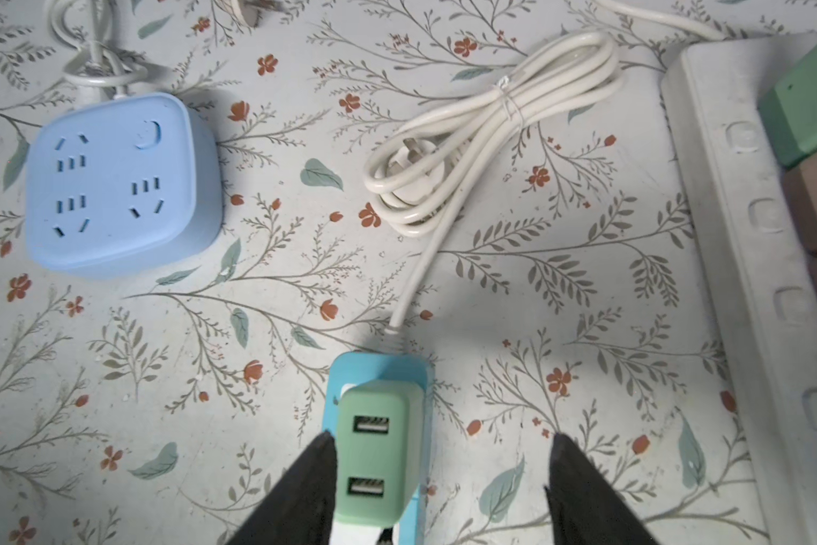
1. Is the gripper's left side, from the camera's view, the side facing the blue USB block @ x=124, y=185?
yes
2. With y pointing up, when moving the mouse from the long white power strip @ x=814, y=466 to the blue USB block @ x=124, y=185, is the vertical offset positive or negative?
positive
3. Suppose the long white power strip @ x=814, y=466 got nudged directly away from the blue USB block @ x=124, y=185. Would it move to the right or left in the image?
right
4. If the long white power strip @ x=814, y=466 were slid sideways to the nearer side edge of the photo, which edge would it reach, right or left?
right
